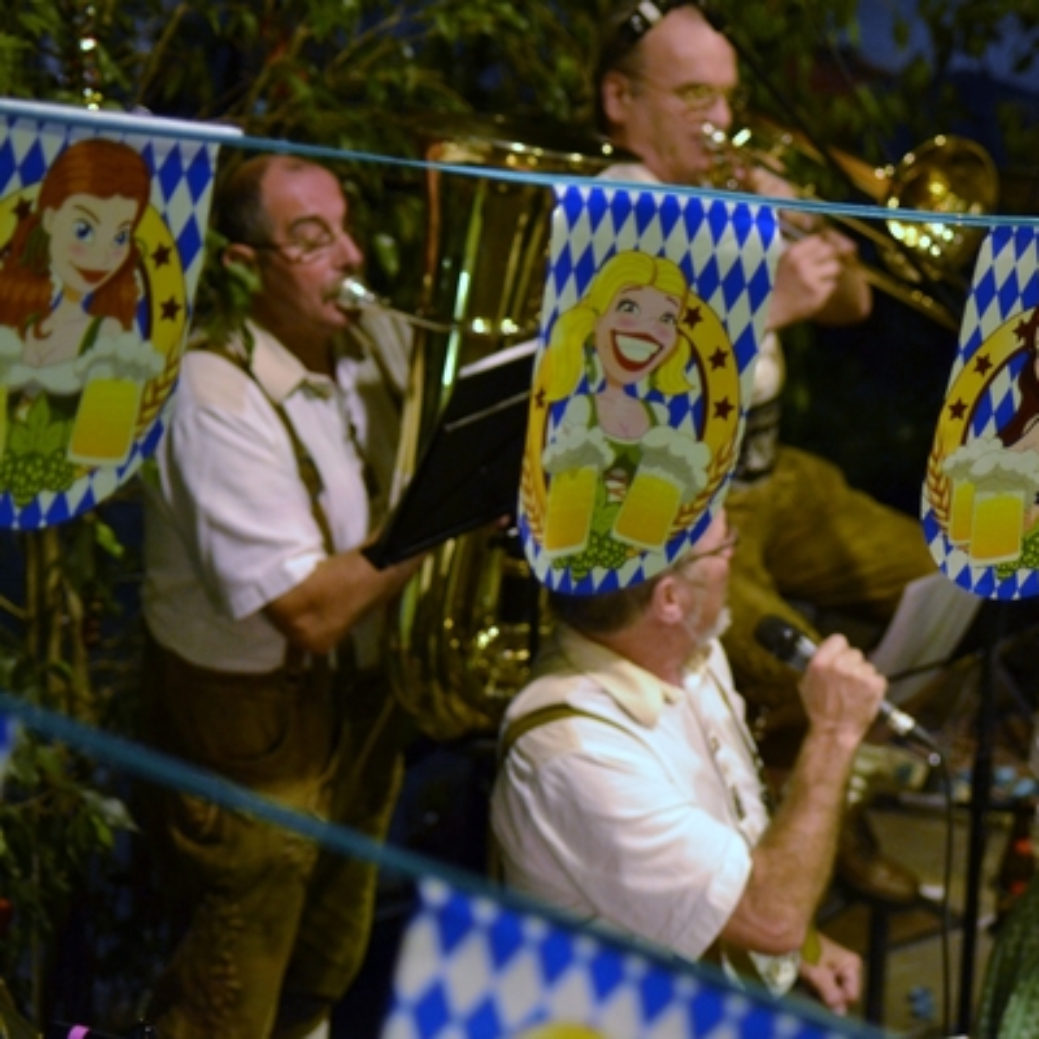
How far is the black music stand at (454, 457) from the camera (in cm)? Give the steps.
Endpoints: (531, 339), (414, 557)
Actual span ≈ 29.5 cm
Span in the image = sqrt((531 - 414)^2 + (557 - 339)^2) = 247 px
Focal length ≈ 4450 px
Depth = focal length * actual span / span in the image = 4450 * 29.5 / 247 = 531.5 cm
